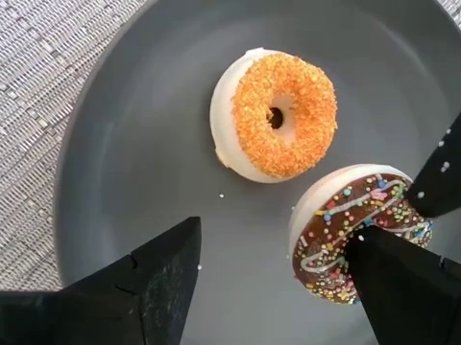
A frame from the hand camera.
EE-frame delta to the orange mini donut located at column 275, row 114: right by 7 mm, up by 35 mm, forward by 32 mm
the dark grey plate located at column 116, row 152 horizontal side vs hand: left
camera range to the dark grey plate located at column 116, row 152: 117 mm
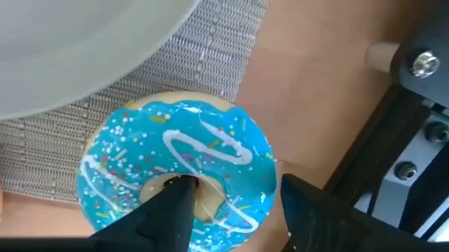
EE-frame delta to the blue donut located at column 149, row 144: left by 35 mm, up by 25 mm, back by 16 mm
